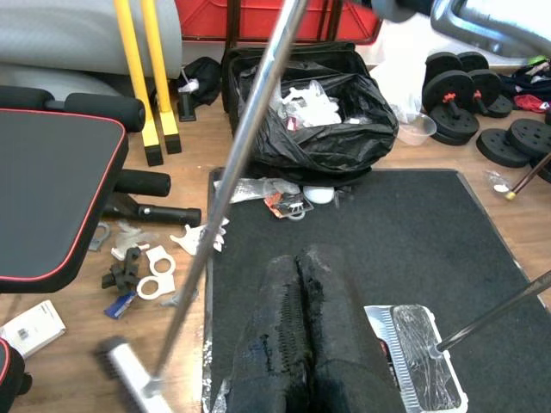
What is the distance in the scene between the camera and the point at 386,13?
0.22m

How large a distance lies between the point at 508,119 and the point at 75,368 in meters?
1.74

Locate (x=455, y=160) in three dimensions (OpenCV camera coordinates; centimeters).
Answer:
(65.3, -16.1, 126.2)

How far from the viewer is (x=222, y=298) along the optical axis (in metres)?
0.83

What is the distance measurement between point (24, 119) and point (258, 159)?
21.31 inches

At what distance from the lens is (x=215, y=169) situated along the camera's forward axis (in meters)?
1.11

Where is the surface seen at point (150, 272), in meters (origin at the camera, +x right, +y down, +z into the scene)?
(-0.310, 0.167, 0.860)

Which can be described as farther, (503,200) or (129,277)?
(503,200)

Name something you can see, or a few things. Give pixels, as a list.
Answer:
- pole [233, 172]

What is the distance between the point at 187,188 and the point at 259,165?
0.23 meters

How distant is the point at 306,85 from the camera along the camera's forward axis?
1.08 metres

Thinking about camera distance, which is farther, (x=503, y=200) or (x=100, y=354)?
(x=503, y=200)

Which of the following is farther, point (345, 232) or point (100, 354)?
point (345, 232)

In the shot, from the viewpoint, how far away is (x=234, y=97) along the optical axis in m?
1.00

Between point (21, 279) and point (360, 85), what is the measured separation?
99.5 centimetres

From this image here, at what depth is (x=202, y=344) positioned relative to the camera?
29.92 inches

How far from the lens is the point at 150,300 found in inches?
32.12

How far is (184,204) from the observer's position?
1010 millimetres
